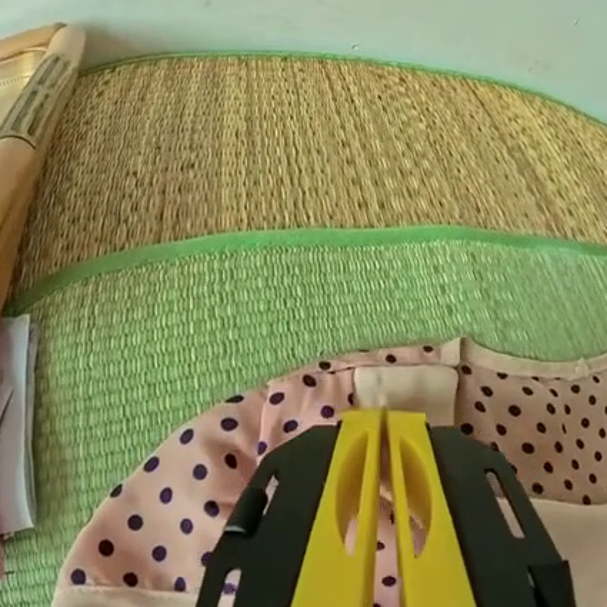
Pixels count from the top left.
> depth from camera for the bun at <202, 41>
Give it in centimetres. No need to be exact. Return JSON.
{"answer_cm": null}
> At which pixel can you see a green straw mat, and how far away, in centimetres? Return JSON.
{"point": [166, 332], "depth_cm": 32}
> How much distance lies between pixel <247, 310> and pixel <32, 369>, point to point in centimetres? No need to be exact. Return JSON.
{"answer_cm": 18}
